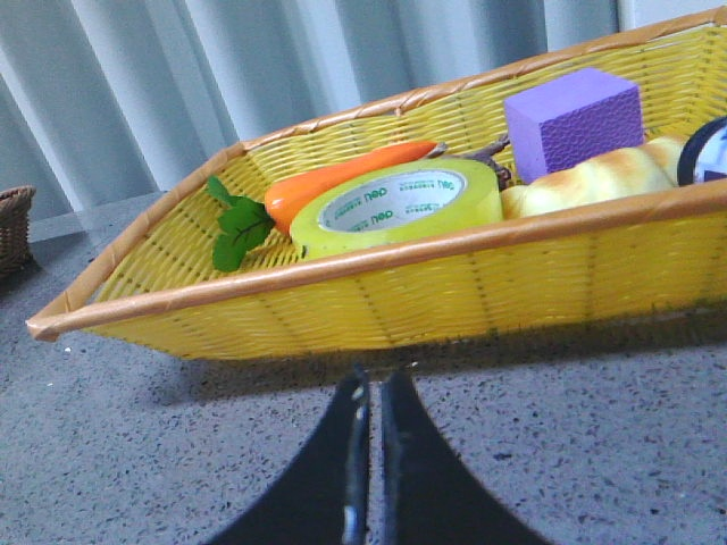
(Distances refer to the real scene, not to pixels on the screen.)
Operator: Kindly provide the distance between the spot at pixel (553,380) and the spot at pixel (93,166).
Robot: About 70.2 centimeters, straight-line.
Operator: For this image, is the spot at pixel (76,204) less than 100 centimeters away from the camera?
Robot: Yes
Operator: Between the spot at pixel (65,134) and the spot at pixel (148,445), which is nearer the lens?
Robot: Looks like the spot at pixel (148,445).
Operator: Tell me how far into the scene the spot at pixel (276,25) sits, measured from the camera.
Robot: Depth: 64.6 centimeters.
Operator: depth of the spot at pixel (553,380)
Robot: About 22.5 centimeters from the camera.
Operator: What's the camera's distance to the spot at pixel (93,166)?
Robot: Roughly 74.4 centimeters from the viewpoint.
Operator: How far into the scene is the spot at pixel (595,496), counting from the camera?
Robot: 17.7 centimeters from the camera.
